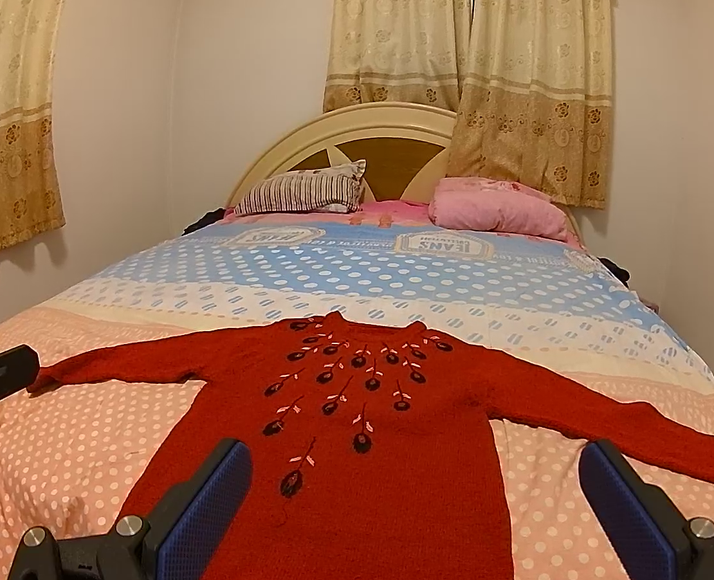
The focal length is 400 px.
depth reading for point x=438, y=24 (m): 1.69
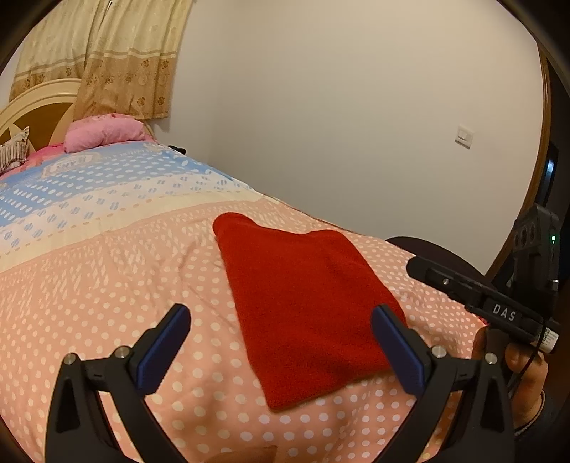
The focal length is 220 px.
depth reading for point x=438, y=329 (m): 0.28
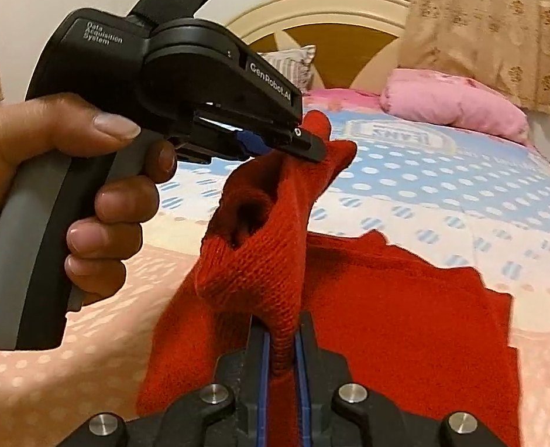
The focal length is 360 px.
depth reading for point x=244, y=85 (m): 0.13
